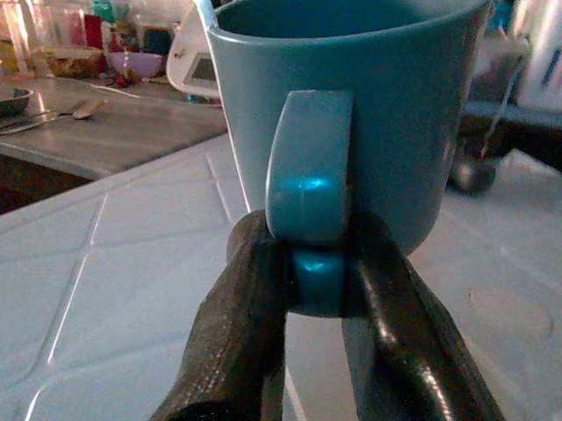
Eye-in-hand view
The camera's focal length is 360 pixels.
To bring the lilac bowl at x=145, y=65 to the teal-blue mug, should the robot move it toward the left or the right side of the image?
right
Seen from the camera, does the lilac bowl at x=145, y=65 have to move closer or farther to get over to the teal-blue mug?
closer
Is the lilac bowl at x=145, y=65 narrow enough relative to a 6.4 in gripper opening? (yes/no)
yes
